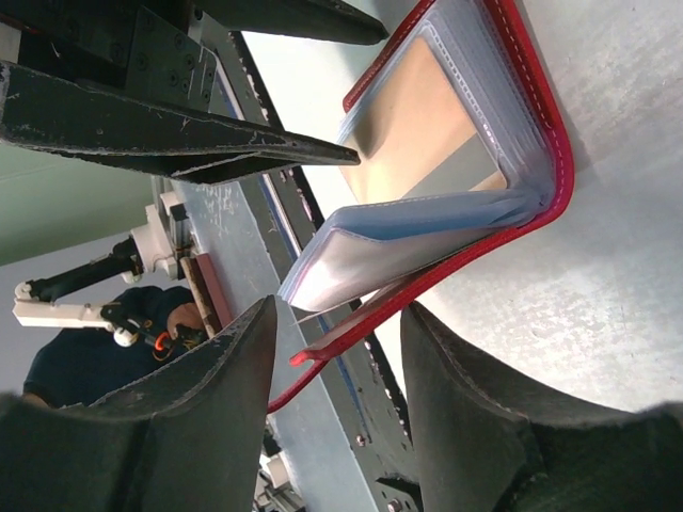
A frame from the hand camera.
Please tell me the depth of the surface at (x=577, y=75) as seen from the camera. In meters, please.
0.122 m.

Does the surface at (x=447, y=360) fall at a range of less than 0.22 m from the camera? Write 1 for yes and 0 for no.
1

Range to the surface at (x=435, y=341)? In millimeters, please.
103 mm.

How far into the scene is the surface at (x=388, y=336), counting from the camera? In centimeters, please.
27.4 cm.

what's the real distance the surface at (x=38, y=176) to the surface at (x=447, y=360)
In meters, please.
1.818 m.

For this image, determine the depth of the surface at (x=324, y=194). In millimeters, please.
289 mm.

